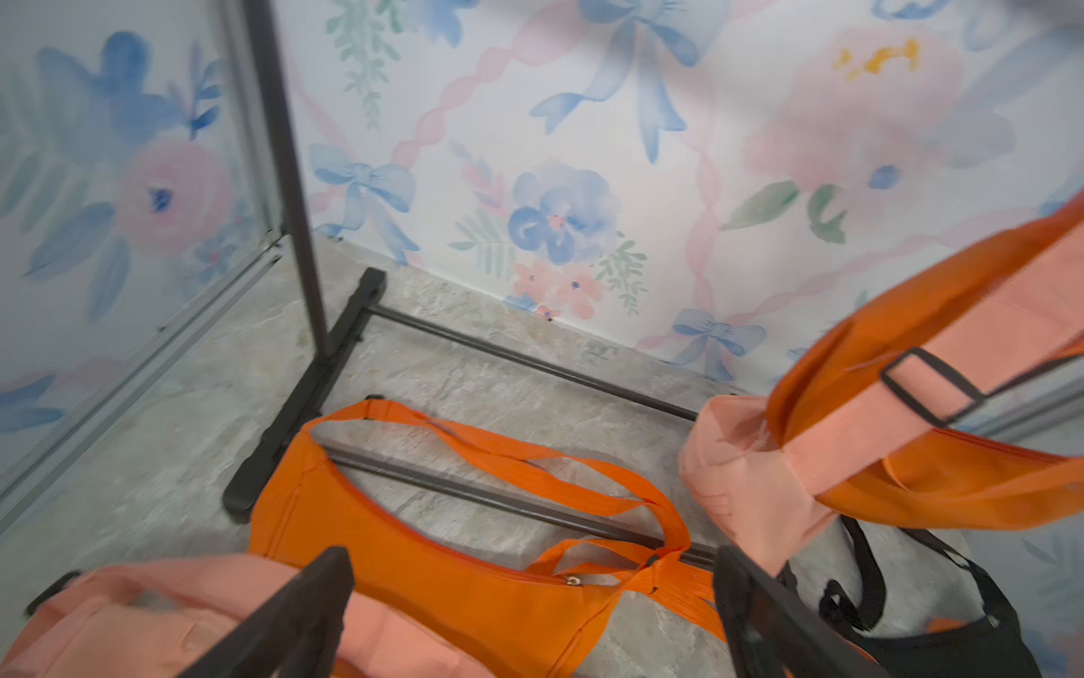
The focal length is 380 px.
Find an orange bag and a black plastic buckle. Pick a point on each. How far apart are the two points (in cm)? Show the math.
Orange bag: at (848, 443), depth ≈ 27.0 cm
Black plastic buckle: at (943, 368), depth ≈ 24.0 cm
Difference across the image ≈ 6.2 cm
Depth difference = 27.0 − 24.0 = 3.0 cm
Distance = √(difference across the image² + depth difference²) = √(6.2² + 3.0²) = 6.9 cm
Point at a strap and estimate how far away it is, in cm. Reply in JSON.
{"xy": [491, 453], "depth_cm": 42.4}
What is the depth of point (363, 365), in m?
0.450
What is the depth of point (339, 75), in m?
0.437
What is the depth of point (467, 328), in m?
0.534
